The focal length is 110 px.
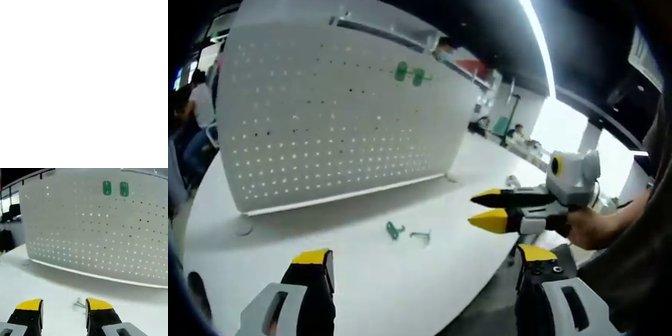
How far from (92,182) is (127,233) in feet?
0.606

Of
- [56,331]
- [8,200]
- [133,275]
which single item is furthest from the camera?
[8,200]

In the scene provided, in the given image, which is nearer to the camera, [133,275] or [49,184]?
[49,184]

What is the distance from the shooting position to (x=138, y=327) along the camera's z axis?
0.207m

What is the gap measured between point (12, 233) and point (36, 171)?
2669 millimetres

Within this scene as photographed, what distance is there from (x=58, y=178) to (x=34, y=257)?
1.234 ft

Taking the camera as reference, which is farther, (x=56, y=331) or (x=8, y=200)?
(x=8, y=200)

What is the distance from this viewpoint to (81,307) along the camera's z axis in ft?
0.921

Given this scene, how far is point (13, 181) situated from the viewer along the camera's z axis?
126.00 inches

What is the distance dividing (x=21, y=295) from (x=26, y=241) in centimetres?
26.7

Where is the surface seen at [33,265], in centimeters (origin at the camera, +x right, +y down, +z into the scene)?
(-23.8, 6.5, 46.3)

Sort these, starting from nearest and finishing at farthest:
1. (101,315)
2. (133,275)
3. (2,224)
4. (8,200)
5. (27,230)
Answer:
(101,315) → (133,275) → (27,230) → (2,224) → (8,200)

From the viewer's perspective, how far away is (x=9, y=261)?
18.59 inches

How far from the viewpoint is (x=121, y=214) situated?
289mm

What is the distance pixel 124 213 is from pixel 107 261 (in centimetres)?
17.0

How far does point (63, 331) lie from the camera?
20.5cm

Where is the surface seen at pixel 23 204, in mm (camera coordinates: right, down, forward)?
(-255, -212, 374)

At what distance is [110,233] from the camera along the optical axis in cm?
32.3

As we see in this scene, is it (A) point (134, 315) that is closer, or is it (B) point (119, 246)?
(A) point (134, 315)

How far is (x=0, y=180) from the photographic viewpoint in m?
0.400

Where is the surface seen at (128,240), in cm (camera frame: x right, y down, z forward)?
(13.9, -3.5, 31.3)

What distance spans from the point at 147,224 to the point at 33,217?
421 millimetres

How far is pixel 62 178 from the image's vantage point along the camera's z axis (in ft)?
0.943
